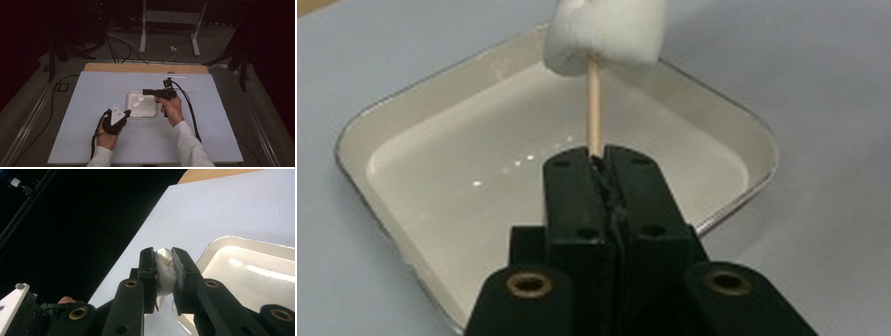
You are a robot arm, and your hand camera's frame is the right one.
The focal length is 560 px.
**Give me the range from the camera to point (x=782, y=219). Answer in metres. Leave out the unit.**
0.226

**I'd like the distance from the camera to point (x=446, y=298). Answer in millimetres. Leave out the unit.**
194

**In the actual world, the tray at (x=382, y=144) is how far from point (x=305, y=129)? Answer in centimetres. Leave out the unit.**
5.2

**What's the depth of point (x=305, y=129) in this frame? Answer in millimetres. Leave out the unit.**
276

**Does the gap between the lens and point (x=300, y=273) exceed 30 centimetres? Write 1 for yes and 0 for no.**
0

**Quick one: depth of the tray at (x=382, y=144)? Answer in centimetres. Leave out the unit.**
25.9

